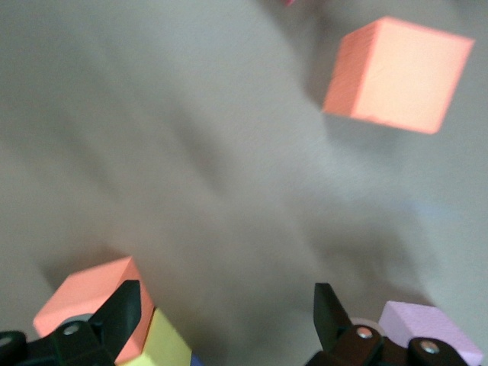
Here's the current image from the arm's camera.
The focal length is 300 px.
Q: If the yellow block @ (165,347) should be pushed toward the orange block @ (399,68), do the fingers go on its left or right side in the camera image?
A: left
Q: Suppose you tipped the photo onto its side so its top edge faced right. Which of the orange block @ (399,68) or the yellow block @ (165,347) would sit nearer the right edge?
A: the orange block
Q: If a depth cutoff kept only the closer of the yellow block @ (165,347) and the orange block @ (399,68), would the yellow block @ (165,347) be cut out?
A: yes
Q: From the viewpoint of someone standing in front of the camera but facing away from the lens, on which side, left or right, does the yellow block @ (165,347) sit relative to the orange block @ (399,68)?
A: left
